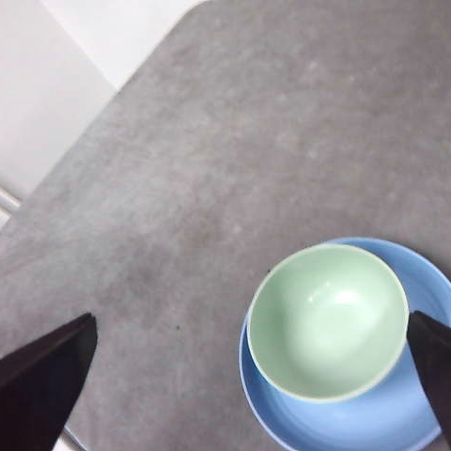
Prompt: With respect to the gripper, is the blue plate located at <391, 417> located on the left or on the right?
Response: Right, as far as I can tell.

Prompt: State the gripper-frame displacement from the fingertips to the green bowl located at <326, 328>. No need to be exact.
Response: Move 70 mm to the right, 164 mm down and 232 mm forward.

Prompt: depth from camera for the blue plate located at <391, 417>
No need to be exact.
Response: 339 mm from the camera.

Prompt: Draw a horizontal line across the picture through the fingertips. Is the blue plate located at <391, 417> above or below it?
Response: The blue plate located at <391, 417> appears below the fingertips in the picture.

